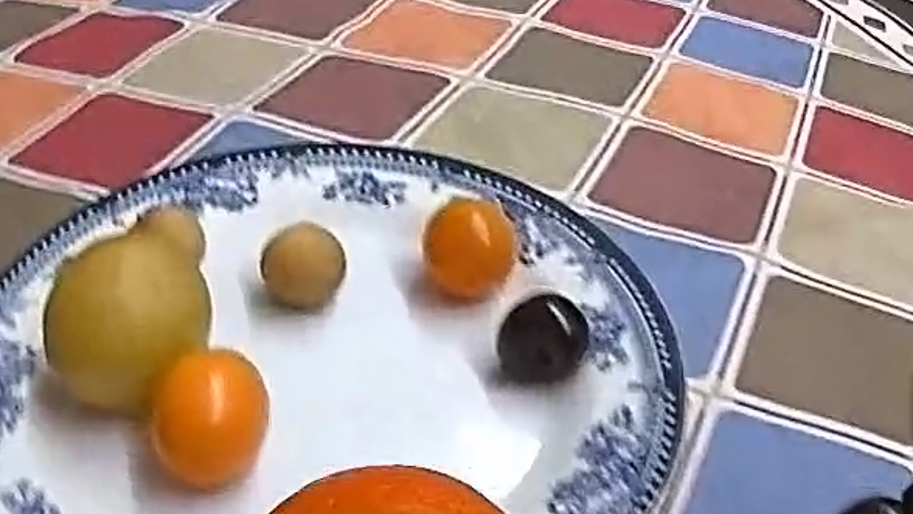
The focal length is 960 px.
the move from the yellow-green fruit at x=126, y=316 to the brown fruit at x=303, y=266 in camera left/right, up/down, forward/back? (Unit: inches) Count right and up and forward as positive. 1.7, 0.6, 1.9
Is the blue-and-white plate at x=398, y=406 to the left or right of the yellow-green fruit at x=126, y=316 in the image? right
The direction from the brown fruit at x=303, y=266 to the blue-and-white plate at x=398, y=406 in the image: down or up? down
Hey, can you tell me if the yellow-green fruit at x=126, y=316 is narrower than 1 inch? no
